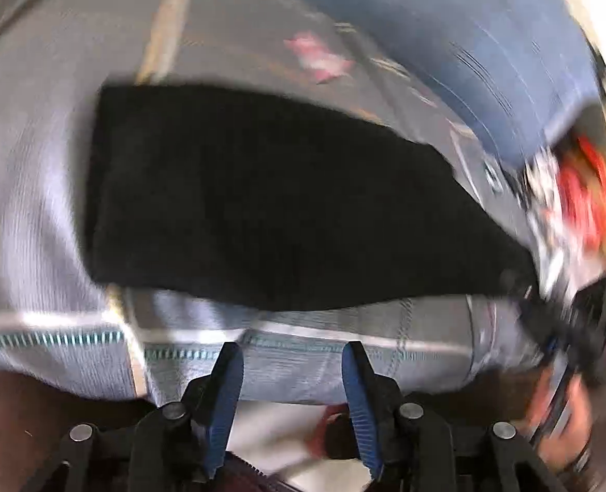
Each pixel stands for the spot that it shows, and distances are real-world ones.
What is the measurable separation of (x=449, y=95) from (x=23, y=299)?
67.8 centimetres

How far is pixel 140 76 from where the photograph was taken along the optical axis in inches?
6.50

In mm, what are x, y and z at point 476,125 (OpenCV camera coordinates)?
(385, -274, 600)

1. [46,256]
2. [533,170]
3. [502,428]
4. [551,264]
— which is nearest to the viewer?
[502,428]

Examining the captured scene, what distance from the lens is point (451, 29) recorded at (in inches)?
16.29

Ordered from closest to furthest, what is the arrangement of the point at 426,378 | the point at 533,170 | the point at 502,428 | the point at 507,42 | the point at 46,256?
1. the point at 502,428
2. the point at 46,256
3. the point at 426,378
4. the point at 507,42
5. the point at 533,170

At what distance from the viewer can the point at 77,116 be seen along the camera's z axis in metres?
0.134

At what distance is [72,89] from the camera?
136 mm

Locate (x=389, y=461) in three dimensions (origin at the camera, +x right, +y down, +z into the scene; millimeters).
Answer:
(21, 49, 60)

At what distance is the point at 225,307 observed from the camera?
15.2cm

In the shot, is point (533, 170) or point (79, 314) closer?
point (79, 314)

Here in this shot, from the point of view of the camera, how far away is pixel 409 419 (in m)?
0.068

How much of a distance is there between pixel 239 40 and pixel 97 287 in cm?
23.0

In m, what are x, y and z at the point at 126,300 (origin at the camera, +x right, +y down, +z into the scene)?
(-0.079, 0.023, 0.126)

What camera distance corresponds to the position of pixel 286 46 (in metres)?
0.266

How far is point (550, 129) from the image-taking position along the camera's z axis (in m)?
0.619

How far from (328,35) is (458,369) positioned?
41.9 cm

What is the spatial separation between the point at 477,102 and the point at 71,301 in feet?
2.333

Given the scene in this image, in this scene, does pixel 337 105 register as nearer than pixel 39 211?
No

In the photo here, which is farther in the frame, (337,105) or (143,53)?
(337,105)

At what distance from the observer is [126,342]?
0.124m

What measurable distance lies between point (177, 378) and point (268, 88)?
21.0 cm

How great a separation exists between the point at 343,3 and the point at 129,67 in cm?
37.1
